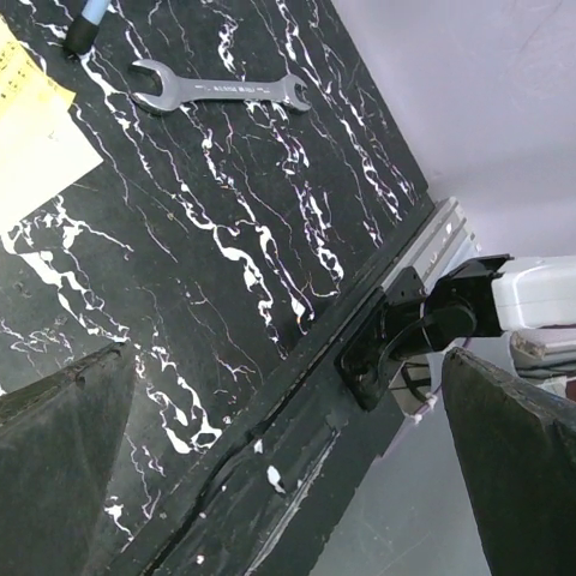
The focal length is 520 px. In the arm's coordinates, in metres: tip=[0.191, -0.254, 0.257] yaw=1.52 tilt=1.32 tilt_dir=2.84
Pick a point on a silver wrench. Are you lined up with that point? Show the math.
Silver wrench: at (185, 90)
Spot straight below the gripper: (11, 417)
Error right in the picture ≈ 0.090 m
Error up in the picture ≈ 0.290 m
Picture right, in the arm's axes = (cos(yaw), sin(yaw)) = (cos(1.52), sin(1.52)) = (0.051, 0.999)
Picture up, in the arm's axes = (-sin(yaw), cos(yaw)) = (-0.999, 0.051)
Move = error right · picture right + error up · picture up = 0.090 · (0.051, 0.999) + 0.290 · (-0.999, 0.051) = (-0.285, 0.105) m
Goal = tip + move = (0.191, -0.254) + (-0.285, 0.105) = (-0.094, -0.149) m
Distance to move = √((-0.285)² + 0.105²) = 0.304 m
Lined up (within 0.02 m)? 0.304 ≥ 0.02, so no
